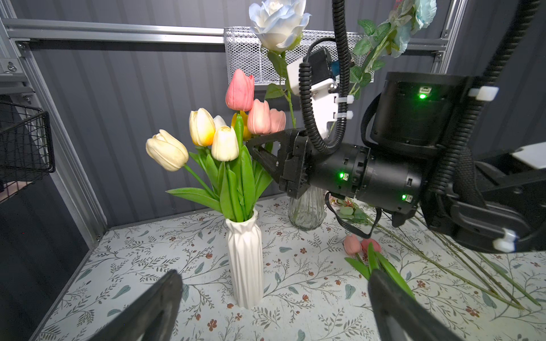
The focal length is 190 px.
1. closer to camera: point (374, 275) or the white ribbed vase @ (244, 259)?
Point (374, 275)
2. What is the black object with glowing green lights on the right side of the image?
It is a robotic arm.
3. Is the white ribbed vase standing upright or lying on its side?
Standing upright
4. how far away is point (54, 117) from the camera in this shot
43.5 cm
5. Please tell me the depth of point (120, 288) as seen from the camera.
39.3 cm
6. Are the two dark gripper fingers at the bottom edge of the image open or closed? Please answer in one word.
Open
